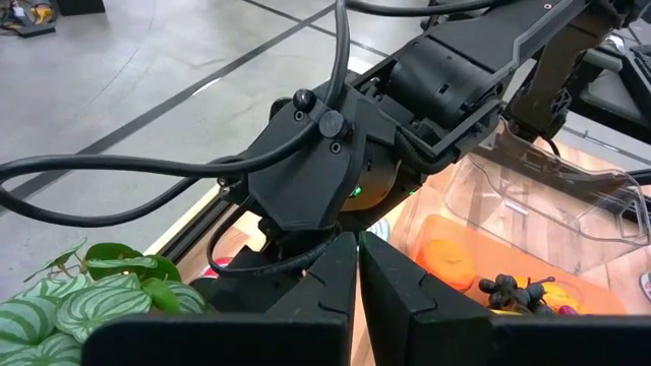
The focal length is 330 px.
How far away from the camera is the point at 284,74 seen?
2301 millimetres

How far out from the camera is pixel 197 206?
0.436 meters

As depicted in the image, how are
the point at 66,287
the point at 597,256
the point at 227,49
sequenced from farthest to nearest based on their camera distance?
the point at 227,49 → the point at 597,256 → the point at 66,287

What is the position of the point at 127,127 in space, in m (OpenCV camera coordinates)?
(-1.037, -0.303, 1.690)

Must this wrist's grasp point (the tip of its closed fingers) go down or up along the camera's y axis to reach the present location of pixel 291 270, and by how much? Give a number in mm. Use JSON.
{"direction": "down", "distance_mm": 35}

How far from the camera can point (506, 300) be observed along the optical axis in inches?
14.68

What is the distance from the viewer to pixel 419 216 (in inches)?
20.14

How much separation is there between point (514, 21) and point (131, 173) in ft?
5.365

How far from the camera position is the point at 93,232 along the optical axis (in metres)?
1.258

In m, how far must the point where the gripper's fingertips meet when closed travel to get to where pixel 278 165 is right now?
0.078

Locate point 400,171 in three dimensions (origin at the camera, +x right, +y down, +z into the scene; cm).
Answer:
(4.5, -0.9, 20.6)

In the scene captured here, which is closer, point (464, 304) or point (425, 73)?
point (464, 304)

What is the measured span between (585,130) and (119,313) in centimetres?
250.1

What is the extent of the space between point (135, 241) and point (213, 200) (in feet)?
3.384

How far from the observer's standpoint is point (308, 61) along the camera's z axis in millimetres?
2490

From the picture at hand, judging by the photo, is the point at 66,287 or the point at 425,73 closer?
the point at 425,73

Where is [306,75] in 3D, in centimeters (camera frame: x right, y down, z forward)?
(-15.4, -78.5, 234.2)

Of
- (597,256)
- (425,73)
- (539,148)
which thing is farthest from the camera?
(539,148)

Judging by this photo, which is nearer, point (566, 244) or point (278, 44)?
point (566, 244)

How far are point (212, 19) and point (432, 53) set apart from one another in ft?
9.671

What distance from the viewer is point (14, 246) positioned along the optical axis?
1.175 m

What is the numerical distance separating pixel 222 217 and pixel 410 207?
28.3cm

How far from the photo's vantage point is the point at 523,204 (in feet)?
1.887

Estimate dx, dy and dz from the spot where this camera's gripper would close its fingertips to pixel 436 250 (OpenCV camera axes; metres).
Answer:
(0.123, 0.060, 0.294)

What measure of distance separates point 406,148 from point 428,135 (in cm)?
2.0

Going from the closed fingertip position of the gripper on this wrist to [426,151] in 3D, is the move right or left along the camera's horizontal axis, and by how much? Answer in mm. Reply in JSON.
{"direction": "right", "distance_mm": 44}

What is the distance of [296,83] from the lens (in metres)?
2.246
